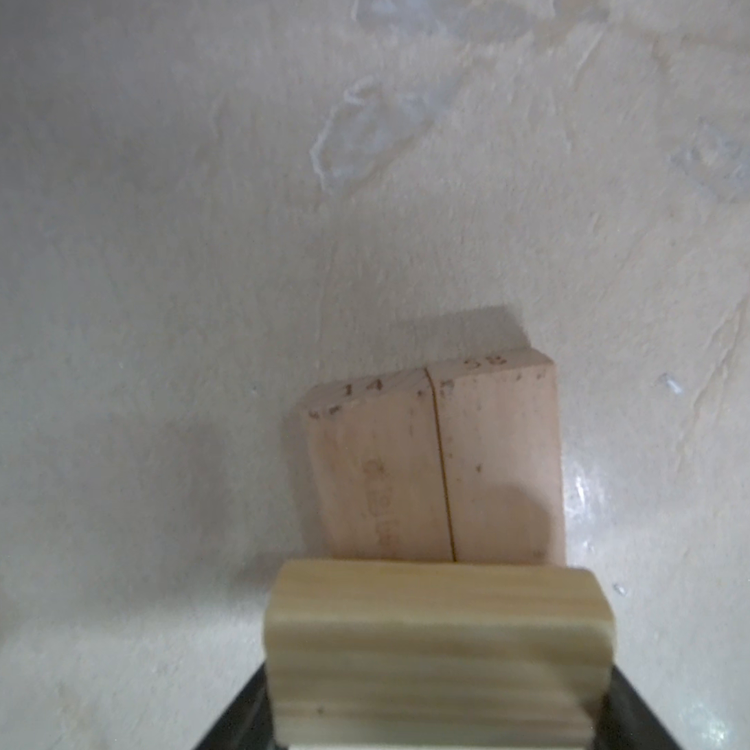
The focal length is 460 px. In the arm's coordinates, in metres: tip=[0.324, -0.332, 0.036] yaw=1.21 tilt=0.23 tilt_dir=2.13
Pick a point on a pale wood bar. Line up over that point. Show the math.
Pale wood bar: at (440, 658)
Going straight down, the gripper lands at: (434, 637)
Gap right in the image ≈ 0.000 m
Gap up in the image ≈ 0.009 m, ignoring height (the point only appears below the landing spot because of the viewpoint)
Image right, in the arm's axes = (cos(yaw), sin(yaw)) = (cos(1.21), sin(1.21)) = (0.353, 0.936)
Image up, in the arm's axes = (-sin(yaw), cos(yaw)) = (-0.936, 0.353)
Move = gap right · image right + gap up · image up = 0.000 · (0.353, 0.936) + 0.009 · (-0.936, 0.353) = (-0.008, 0.003) m
New position = tip + move = (0.324, -0.332) + (-0.008, 0.003) = (0.316, -0.329) m
Distance to move = √((-0.008)² + 0.003²) = 0.009 m
Lined up already (within 0.02 m)? 0.009 < 0.02, so yes
